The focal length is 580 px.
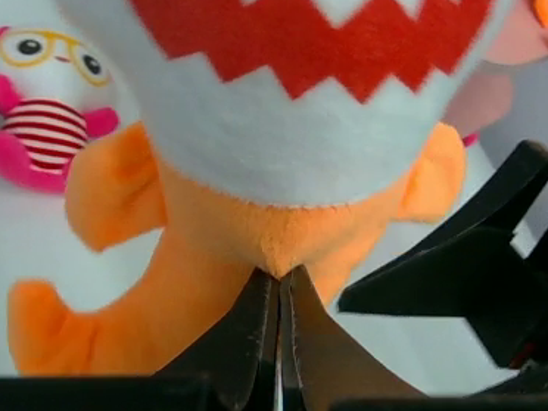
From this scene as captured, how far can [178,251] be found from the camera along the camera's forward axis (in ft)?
0.501

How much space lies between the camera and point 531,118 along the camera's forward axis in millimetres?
925

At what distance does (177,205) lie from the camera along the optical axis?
5.60 inches

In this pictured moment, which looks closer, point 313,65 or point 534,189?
point 313,65

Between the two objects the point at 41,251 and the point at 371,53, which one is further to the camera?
the point at 41,251

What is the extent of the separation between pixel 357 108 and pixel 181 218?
5.6 centimetres

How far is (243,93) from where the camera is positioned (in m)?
0.109

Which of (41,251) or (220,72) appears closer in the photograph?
(220,72)

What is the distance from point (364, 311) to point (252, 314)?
189 mm

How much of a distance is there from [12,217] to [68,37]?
191 mm

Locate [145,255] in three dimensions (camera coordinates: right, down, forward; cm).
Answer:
(-13.6, 5.3, 60.6)

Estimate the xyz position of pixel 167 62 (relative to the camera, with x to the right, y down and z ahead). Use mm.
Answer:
(-20, -27, 108)

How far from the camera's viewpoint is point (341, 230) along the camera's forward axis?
139mm

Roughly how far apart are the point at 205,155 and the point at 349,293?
0.169 m

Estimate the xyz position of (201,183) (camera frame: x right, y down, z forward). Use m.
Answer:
(-0.017, -0.005, 0.131)

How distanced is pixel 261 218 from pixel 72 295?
470 millimetres

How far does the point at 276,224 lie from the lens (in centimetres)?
13.2

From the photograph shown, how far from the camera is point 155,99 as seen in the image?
0.117 metres

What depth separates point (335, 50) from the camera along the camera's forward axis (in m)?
0.102

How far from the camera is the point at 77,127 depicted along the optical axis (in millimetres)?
566

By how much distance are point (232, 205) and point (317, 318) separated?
0.039 m

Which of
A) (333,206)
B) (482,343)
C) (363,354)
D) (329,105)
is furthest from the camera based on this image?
(482,343)

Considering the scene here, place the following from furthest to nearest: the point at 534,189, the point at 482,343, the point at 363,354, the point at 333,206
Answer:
the point at 482,343 > the point at 534,189 > the point at 333,206 > the point at 363,354
